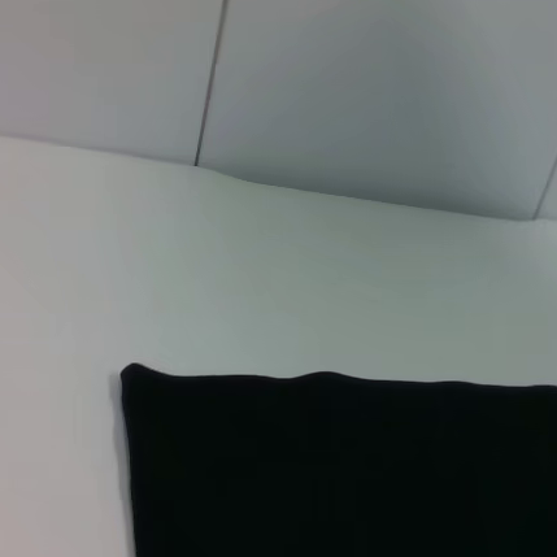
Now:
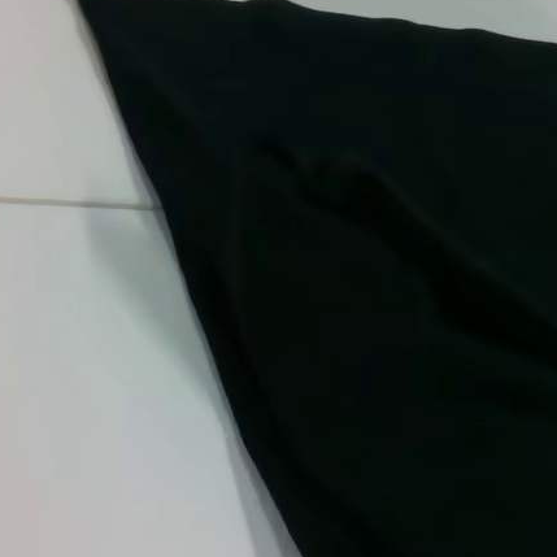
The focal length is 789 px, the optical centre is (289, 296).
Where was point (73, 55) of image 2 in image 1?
[97, 466]
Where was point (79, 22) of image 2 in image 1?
[114, 421]
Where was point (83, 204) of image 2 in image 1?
out of view
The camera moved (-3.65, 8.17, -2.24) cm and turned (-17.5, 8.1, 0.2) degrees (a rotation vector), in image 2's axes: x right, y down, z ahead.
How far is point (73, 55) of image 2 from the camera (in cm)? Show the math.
Match in image 1: (97, 466)
Lens distortion: small
With the camera's turn undone = (97, 466) rotated by (17.5, -8.1, -0.2) degrees = (-22, 225)
Shift in y = 225 - 55 = 170 px
Pixels from centre = 225 - 296 = -71 px
Depth = (focal length · move down - pixels from centre · move ahead) / shift = (789 · 8.17 - (-71) · (-2.24)) / 170 = (6446.13 - 159.04) / 170 = 6287.09 / 170 = 37.0 cm
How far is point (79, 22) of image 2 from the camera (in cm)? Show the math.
Match in image 1: (114, 421)
Lens distortion: small
With the camera's turn undone = (114, 421) rotated by (17.5, -8.1, -0.2) degrees = (-8, 179)
Shift in y = 179 - 22 = 157 px
Pixels from centre = 179 - 296 = -117 px
Depth = (focal length · move down - pixels from centre · move ahead) / shift = (789 · 8.17 - (-117) · (-2.24)) / 157 = (6446.13 - 262.08) / 157 = 6184.05 / 157 = 39.4 cm
